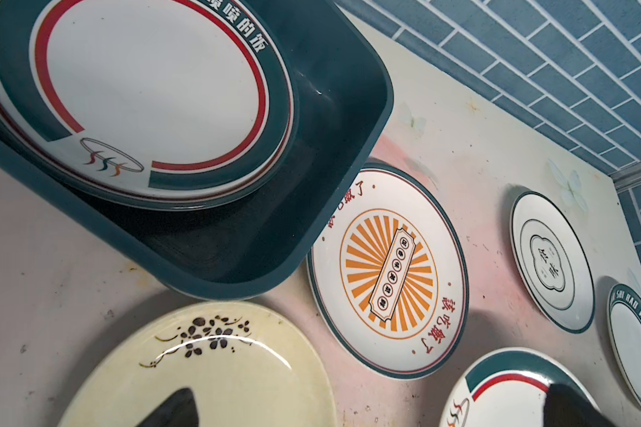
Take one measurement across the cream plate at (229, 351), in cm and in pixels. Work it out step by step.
Real span ≈ 14.4 cm
Opposite edges: (76, 393), (332, 393)
Span in the image = 332 − 76 = 256 px
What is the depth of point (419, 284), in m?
0.352
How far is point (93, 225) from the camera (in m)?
0.160
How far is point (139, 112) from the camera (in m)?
0.249
